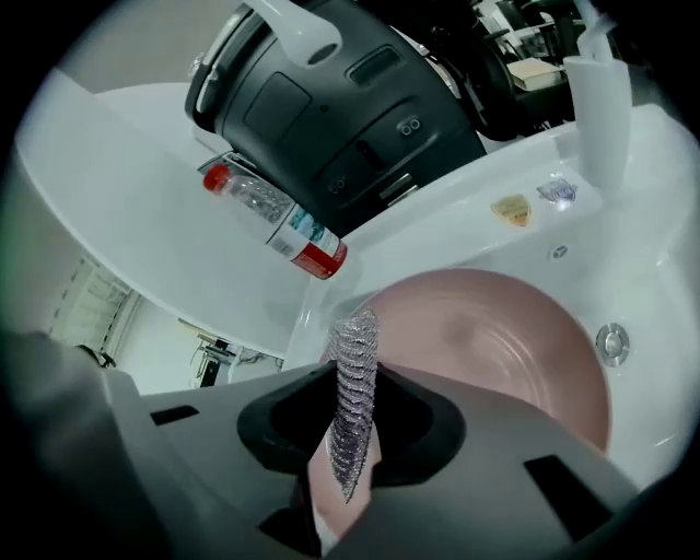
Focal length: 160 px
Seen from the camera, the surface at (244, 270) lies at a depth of 26.5cm.
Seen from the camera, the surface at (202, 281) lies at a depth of 20.9cm.
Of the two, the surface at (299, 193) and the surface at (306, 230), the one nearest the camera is the surface at (306, 230).
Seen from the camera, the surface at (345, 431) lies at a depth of 8.1cm.
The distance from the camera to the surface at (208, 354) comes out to 52.0cm.
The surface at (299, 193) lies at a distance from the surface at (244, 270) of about 30.8cm.
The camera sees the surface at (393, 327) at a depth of 17.2cm.
